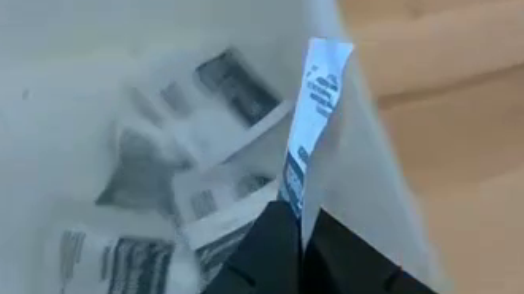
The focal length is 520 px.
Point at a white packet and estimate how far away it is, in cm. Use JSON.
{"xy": [210, 100], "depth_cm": 21.3}
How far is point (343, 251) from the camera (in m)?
0.083
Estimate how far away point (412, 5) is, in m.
0.258
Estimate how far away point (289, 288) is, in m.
0.070
